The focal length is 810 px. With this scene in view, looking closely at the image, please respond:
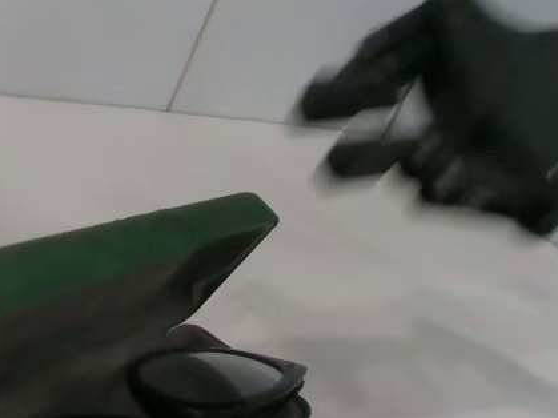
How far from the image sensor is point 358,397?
0.376 m

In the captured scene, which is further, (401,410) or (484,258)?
(484,258)

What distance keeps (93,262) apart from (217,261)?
89 mm

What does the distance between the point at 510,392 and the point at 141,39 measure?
334mm

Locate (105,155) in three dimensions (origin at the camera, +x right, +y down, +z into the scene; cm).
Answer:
(-10.4, -3.3, 49.8)

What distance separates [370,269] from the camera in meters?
0.532

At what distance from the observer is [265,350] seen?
37.6 cm

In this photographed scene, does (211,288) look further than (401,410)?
No

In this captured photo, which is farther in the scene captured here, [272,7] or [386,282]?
[272,7]

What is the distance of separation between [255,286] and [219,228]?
164mm

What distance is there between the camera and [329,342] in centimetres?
41.2

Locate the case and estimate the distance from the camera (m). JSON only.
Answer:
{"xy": [59, 277], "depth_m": 0.199}

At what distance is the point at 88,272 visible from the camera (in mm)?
209

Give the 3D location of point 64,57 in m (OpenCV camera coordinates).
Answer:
(-0.134, -0.095, 0.524)

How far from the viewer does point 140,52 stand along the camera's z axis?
1.872 ft

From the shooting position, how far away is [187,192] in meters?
0.506

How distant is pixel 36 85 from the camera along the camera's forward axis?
519 mm

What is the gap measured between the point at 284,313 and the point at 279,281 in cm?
3.3
